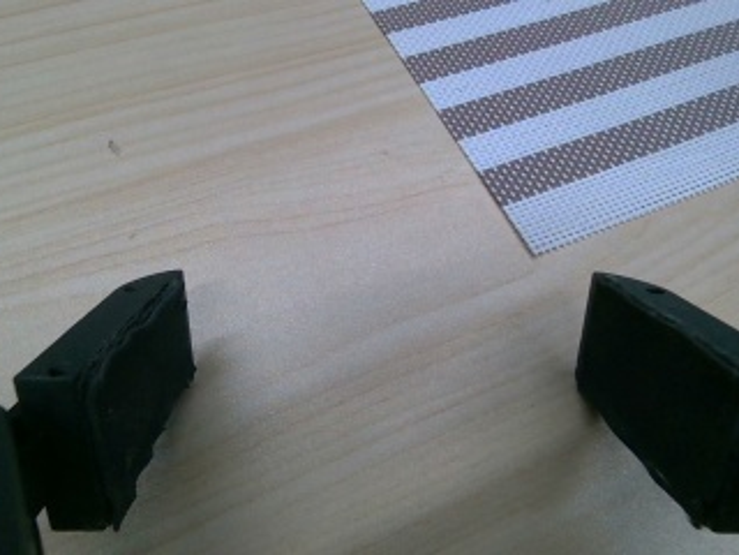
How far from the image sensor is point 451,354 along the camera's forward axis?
4.18 inches

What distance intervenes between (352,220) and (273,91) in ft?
0.161

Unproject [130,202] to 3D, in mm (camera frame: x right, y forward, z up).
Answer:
(-59, 121, 19)

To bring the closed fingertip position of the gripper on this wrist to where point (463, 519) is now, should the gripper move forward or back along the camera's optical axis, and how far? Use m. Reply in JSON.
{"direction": "back", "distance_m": 0.022}

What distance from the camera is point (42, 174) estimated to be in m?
0.124

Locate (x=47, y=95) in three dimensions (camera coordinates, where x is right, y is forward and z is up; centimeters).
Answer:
(-9.1, 13.6, 5.1)

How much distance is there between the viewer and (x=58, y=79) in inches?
5.48

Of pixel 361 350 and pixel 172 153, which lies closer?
pixel 361 350

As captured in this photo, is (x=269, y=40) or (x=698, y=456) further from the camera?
(x=269, y=40)

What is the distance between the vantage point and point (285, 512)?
91 millimetres

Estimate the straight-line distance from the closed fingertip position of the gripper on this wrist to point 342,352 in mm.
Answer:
15

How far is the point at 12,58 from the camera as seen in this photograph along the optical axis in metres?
0.142

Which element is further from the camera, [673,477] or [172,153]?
[172,153]

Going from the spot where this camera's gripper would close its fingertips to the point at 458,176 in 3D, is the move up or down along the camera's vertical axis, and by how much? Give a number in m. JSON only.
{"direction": "up", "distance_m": 0.033}

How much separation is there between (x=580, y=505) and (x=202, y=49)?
0.496 ft

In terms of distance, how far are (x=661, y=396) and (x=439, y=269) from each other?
0.175ft

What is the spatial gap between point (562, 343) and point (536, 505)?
0.109 ft

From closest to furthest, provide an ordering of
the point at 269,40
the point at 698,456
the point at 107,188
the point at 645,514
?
the point at 698,456 < the point at 645,514 < the point at 107,188 < the point at 269,40

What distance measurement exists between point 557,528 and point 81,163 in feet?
0.447

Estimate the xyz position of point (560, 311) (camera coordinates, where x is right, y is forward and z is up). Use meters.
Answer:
(0.042, 0.112, -0.007)

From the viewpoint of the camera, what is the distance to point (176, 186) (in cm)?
12.4

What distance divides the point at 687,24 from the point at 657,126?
0.157ft

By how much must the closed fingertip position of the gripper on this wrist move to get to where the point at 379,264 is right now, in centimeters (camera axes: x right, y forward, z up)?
(-0.2, 0.2, 1.0)

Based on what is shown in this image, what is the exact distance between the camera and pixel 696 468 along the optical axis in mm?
66

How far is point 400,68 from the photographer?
14.6cm

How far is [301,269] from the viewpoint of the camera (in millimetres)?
114

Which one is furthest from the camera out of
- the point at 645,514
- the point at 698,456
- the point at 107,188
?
the point at 107,188
